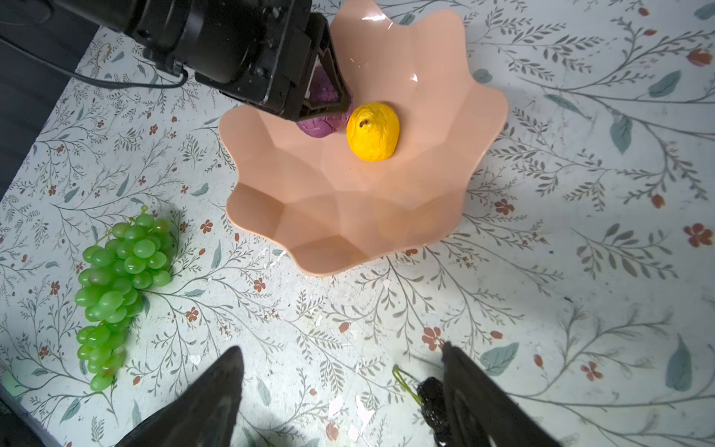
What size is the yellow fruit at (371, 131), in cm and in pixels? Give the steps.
Real span: about 5.0 cm
Edges: (346, 131), (399, 131)
Apparent span = 399 - 346 = 53 px
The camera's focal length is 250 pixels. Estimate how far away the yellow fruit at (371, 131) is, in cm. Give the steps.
Depth = focal length * real span / apparent span = 250 * 5.0 / 53 = 23.6 cm
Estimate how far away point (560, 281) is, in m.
0.201
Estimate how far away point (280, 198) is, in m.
0.259
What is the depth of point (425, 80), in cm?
24.3
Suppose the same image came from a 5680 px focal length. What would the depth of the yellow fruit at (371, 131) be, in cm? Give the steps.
Depth = focal length * real span / apparent span = 5680 * 5.0 / 53 = 535.8 cm
